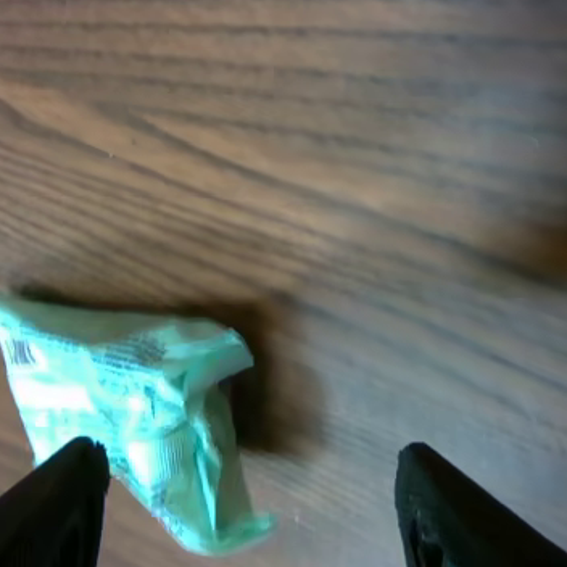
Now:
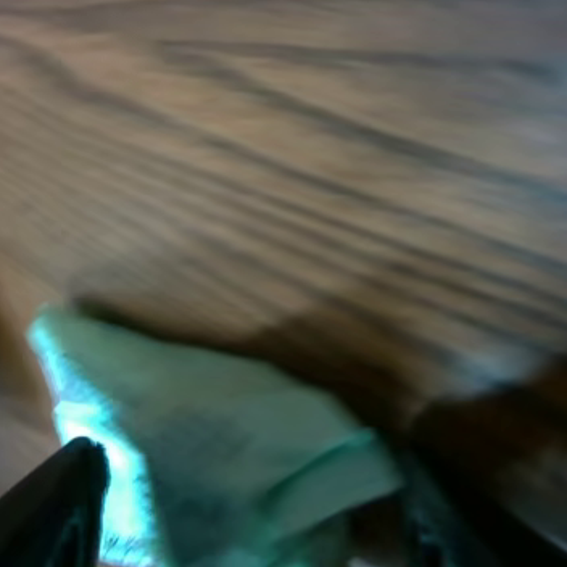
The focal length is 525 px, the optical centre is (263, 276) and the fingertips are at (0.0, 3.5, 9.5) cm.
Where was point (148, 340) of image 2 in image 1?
[84, 313]
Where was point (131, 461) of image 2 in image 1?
[78, 389]
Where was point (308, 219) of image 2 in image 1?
[199, 218]
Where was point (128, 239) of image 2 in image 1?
[66, 237]
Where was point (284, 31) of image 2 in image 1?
[184, 104]
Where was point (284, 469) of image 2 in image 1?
[186, 365]
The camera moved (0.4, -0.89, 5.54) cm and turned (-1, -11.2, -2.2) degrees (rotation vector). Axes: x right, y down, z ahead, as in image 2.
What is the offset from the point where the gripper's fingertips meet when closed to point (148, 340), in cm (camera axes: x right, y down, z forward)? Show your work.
Same point in image 1: (84, 313)
Lens distortion: small
Without the rotation = (84, 313) rotated by (1, 11.2, 2.2) degrees = (192, 298)
Parallax in x = 192 - 148 = 44 px
Pixels from centre = 192 - 263 = -71 px
Depth = (focal length * move right - pixels from centre * move ahead) / parallax = (525 * 0.4 - (-71) * 5.54) / 44 = (210 - (-393.34)) / 44 = 603.34 / 44 = 13.7 cm
Right of the camera = (x - centre x) * depth / focal length = (148 - 263) * 13.7 / 525 = -3.0 cm
Down from the camera = (y - centre y) * depth / focal length = (340 - 276) * 13.7 / 525 = 1.7 cm
From the fingertips = (right, down, depth) - fingertips = (-3.0, 1.7, 13.7) - (0.0, 3.5, 9.5) = (-3.0, -1.8, 4.2) cm
Between the fingers? no
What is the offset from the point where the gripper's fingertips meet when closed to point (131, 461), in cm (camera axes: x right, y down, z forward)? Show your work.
Same point in image 1: (78, 389)
Lens distortion: small
Without the rotation = (78, 389) rotated by (1, 11.2, 2.2) degrees = (184, 369)
Parallax in y = 369 - 461 = -92 px
Pixels from centre = 369 - 276 = 93 px
Depth = (focal length * move down - pixels from centre * move ahead) / parallax = (525 * (-0.89) - 93 * 5.54) / (-92) = (-467.25 - 515.22) / (-92) = -982.47 / (-92) = 10.7 cm
Right of the camera = (x - centre x) * depth / focal length = (131 - 263) * 10.7 / 525 = -2.7 cm
Down from the camera = (y - centre y) * depth / focal length = (461 - 276) * 10.7 / 525 = 3.8 cm
From the fingertips = (right, down, depth) - fingertips = (-2.7, 3.8, 10.7) - (0.0, 3.5, 9.5) = (-2.7, 0.3, 1.2) cm
Between the fingers? maybe
